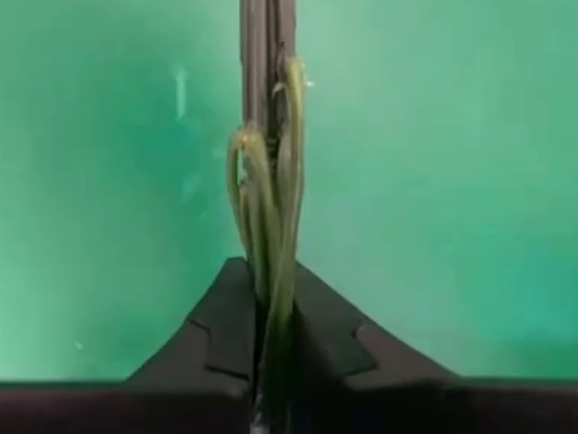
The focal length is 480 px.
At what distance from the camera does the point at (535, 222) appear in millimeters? Roughly 192 millimetres
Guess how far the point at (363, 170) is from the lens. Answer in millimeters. Roughly 173 millimetres
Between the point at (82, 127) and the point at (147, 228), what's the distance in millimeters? Roughly 40 millimetres
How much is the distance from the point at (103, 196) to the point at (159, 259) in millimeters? Roughly 30 millimetres
